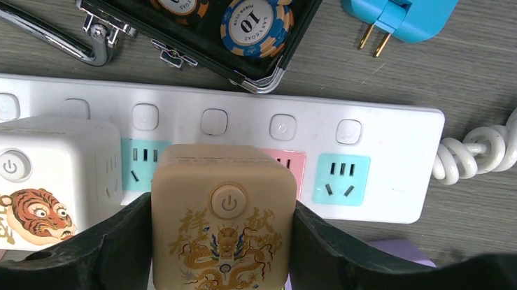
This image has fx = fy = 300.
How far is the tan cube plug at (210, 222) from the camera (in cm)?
11.6
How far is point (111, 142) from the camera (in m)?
0.16
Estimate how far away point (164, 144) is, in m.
0.19
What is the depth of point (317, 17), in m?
0.20
